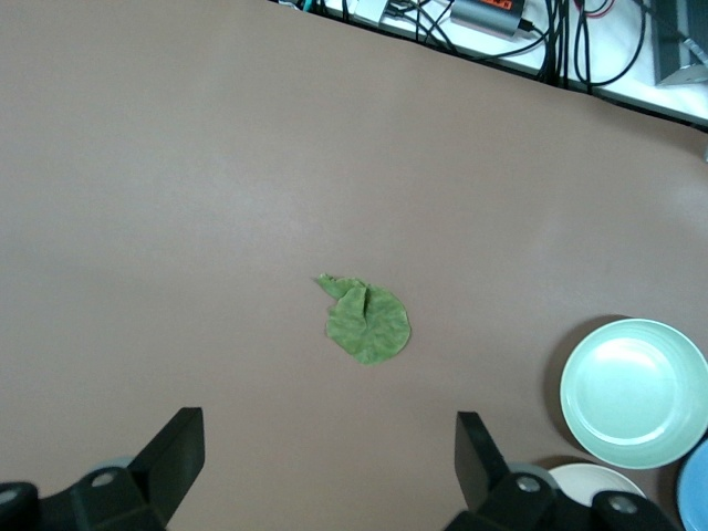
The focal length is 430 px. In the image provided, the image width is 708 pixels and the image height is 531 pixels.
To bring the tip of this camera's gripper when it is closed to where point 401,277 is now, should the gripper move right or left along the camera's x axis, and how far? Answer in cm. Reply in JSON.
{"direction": "right", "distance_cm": 7.1}

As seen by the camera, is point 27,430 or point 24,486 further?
point 27,430

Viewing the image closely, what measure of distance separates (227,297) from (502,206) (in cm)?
40.7

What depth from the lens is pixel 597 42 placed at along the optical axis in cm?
59.5

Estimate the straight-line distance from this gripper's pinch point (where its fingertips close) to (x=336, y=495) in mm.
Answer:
502

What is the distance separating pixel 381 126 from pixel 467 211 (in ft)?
0.560

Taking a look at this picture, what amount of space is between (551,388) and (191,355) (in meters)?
0.506

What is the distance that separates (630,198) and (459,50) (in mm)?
318

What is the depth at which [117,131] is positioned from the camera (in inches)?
24.23

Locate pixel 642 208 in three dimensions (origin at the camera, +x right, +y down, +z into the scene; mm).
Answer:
(396, -86, 592)

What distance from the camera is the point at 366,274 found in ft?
1.972

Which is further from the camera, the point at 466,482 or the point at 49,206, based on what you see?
the point at 49,206

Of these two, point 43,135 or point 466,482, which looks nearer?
point 466,482

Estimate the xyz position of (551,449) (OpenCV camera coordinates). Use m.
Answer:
(0.269, 0.248, 0.589)

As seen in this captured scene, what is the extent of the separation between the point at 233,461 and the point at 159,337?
8.06 inches

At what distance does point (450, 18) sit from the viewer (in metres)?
0.598

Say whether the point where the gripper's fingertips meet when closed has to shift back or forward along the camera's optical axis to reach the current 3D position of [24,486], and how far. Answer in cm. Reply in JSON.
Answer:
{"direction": "back", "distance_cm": 6.3}

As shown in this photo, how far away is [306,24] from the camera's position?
0.611 meters

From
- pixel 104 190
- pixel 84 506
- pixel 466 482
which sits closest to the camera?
pixel 84 506

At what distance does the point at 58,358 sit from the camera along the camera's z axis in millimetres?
612

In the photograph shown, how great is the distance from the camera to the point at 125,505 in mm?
96

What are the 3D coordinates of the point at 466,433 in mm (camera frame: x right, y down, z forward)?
(34, 51, 135)

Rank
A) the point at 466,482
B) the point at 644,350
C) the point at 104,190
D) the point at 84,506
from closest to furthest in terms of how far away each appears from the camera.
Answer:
1. the point at 84,506
2. the point at 466,482
3. the point at 644,350
4. the point at 104,190

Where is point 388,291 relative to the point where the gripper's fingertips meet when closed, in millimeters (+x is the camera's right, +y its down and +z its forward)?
(54, -33, 435)

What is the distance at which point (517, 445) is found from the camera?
0.591 m

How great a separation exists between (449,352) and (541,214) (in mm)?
231

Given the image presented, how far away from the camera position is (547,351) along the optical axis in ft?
1.942
